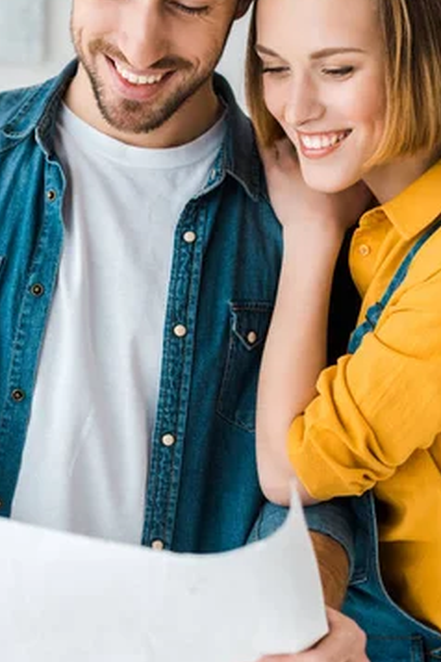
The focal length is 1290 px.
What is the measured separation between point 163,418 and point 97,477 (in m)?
0.08

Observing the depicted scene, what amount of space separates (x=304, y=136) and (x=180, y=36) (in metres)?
0.16

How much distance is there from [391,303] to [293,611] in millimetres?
354

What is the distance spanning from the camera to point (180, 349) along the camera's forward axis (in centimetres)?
124

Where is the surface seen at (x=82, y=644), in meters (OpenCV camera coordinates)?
(-0.10, 0.23, 0.96)

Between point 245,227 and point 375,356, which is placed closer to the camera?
point 375,356

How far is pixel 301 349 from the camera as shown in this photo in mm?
1202

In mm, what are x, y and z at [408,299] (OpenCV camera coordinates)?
(161, -27, 1114)

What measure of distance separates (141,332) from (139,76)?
247mm

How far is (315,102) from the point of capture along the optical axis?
45.8 inches

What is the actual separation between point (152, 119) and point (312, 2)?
20cm

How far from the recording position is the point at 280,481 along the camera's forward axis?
119cm

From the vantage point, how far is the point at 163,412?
4.05 feet

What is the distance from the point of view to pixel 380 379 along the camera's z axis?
109 centimetres

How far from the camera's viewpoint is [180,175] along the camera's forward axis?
1.31 m

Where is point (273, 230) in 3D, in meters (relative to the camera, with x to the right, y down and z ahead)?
(0.05, -0.10, 1.31)

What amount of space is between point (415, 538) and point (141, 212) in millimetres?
410

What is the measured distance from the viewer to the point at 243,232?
1.31 metres

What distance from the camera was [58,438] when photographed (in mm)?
1213
